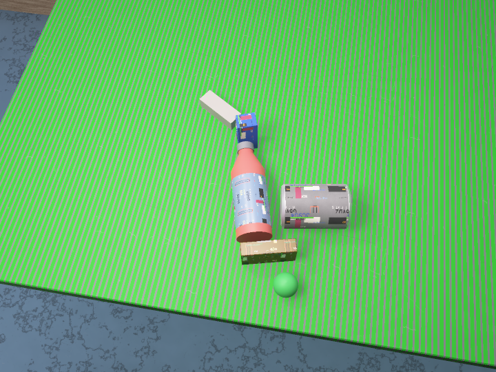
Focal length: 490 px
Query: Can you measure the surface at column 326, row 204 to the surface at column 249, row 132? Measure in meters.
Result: 0.188 metres
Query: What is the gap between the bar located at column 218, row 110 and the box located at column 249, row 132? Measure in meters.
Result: 0.022 metres
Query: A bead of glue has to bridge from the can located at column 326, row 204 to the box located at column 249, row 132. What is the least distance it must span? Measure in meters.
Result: 0.104 metres
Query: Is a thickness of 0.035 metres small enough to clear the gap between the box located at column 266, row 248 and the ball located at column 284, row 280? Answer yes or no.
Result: no
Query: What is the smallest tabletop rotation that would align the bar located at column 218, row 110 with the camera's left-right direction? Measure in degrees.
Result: 42°
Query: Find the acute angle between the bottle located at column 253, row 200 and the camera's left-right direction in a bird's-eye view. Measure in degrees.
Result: 85°
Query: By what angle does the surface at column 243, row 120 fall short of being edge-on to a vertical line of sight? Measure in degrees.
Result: 90°
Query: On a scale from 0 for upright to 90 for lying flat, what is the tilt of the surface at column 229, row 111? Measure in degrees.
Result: 90°
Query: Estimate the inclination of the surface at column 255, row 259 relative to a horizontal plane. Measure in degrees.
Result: 90°
